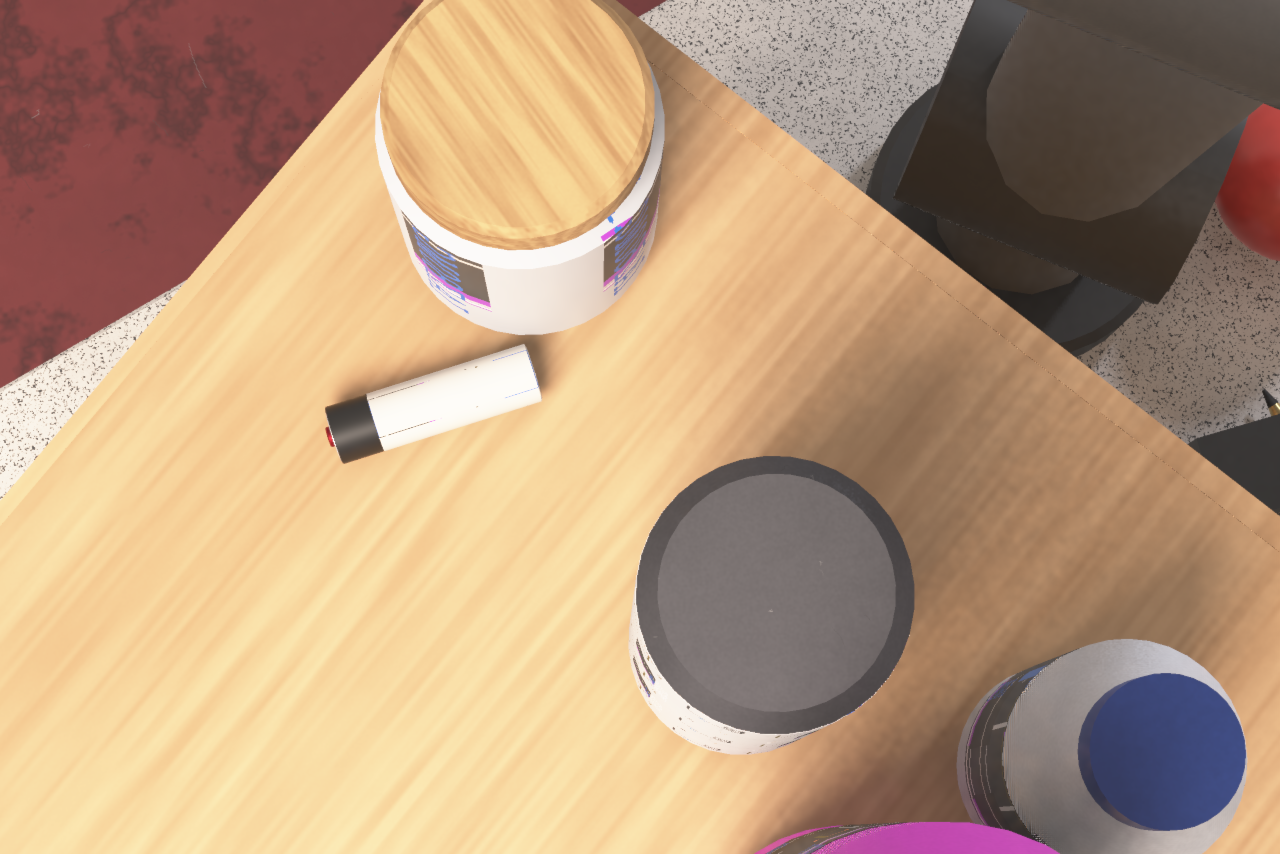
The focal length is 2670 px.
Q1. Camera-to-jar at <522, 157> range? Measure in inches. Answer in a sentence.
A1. It's 21.6 inches away.

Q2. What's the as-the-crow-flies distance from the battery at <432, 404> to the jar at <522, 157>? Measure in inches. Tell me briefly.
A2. Around 3.8 inches, point to point.

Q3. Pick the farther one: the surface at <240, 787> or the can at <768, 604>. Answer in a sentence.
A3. The more distant is the surface at <240, 787>.

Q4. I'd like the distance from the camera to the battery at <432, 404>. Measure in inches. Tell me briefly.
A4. Roughly 24.7 inches.

